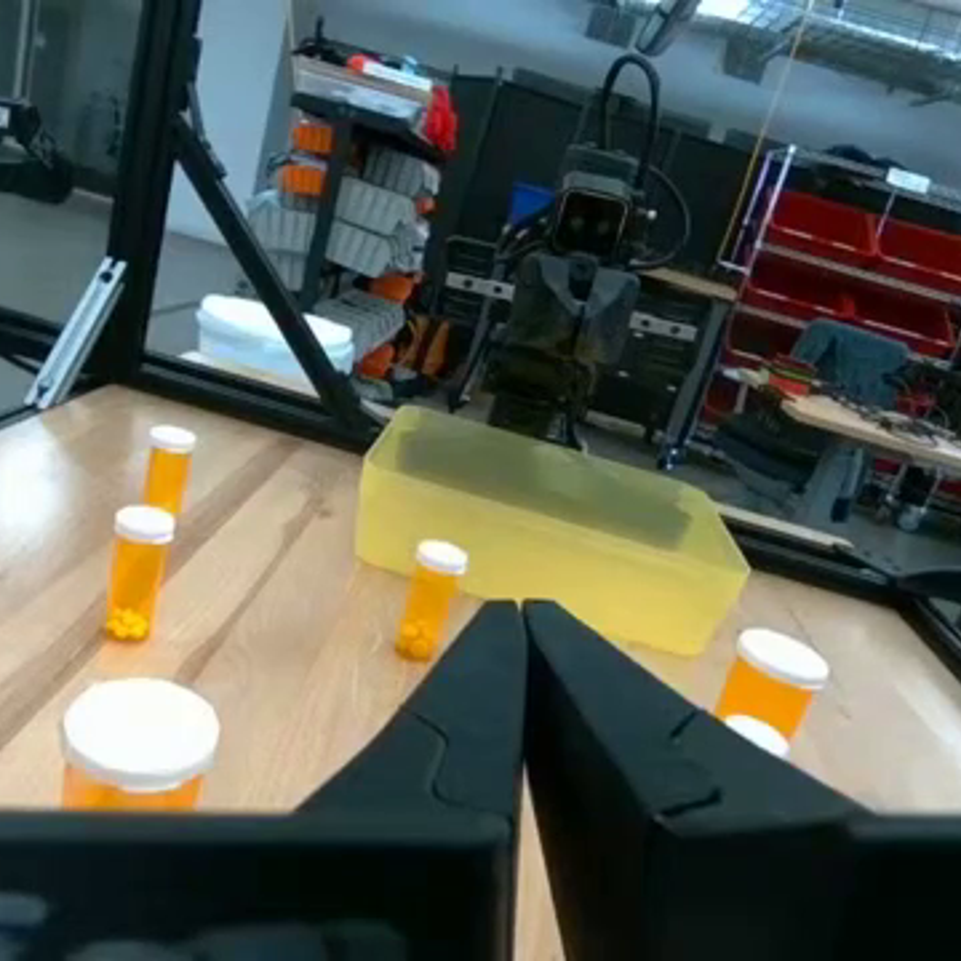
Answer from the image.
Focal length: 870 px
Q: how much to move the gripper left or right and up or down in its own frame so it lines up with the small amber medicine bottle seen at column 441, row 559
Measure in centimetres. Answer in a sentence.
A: The in-plane displacement from the gripper axis to the small amber medicine bottle seen at column 441, row 559 amounts to 0.7 centimetres to the left and 13.9 centimetres down.
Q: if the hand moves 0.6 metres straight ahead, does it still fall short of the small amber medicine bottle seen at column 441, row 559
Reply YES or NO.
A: NO.
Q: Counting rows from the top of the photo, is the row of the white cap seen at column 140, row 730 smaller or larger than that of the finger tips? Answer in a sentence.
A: The row number is larger for the white cap seen at column 140, row 730.
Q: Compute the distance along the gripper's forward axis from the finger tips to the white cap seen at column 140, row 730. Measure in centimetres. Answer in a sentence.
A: To be level with the white cap seen at column 140, row 730, the gripper must still advance 11.8 centimetres.
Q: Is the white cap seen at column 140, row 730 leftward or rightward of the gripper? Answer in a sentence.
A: Relative to the gripper, the white cap seen at column 140, row 730 is on the left.
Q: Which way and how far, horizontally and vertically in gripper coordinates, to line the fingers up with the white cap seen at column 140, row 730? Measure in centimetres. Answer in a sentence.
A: The alignment correction needed for the white cap seen at column 140, row 730 in the end effector's frame is 9.8 centimetres to the left and 10.4 centimetres down.
